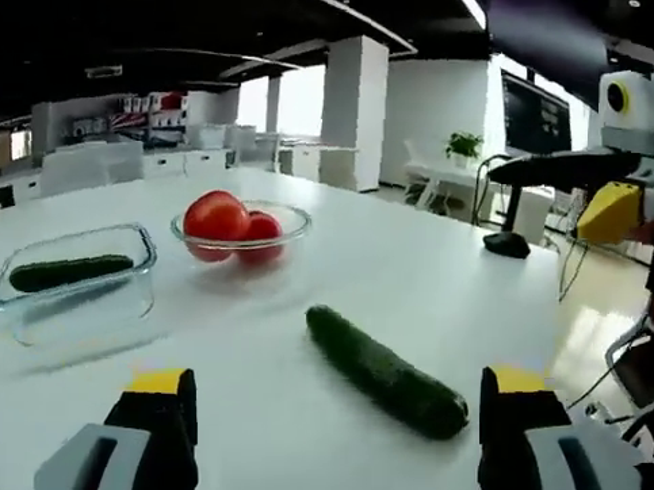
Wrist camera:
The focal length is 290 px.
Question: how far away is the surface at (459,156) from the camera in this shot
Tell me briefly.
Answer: Roughly 93.3 inches.

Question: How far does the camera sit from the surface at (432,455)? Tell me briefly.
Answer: 5.2 inches, roughly.

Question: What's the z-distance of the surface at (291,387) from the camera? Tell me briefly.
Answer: The camera is 7.3 inches from the surface at (291,387).

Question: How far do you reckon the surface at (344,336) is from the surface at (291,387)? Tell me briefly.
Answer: Around 2.1 inches.

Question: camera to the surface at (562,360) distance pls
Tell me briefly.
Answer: That's 42.7 inches.

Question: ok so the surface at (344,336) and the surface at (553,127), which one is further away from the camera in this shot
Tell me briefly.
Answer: The surface at (553,127), by depth.

